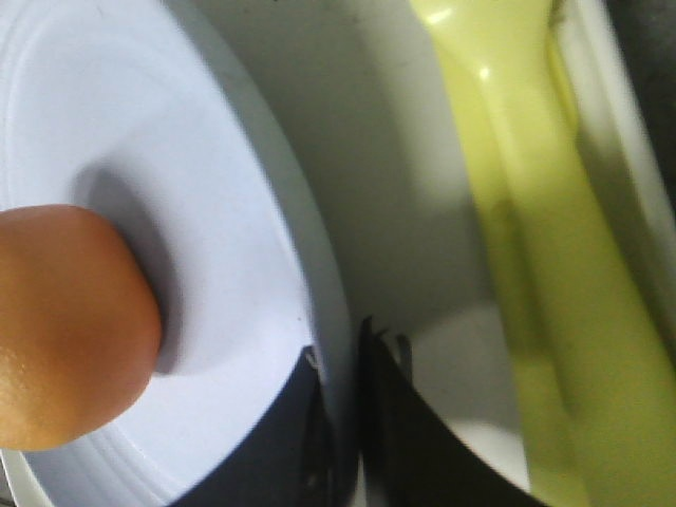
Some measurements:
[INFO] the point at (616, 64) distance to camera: 8.5 cm.
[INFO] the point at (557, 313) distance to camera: 9.3 cm.
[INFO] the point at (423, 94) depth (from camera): 11.6 cm.
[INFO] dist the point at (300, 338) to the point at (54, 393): 6.9 cm.
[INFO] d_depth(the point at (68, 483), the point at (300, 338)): 8.3 cm.
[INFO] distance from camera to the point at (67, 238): 15.1 cm.
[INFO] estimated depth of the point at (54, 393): 14.1 cm.
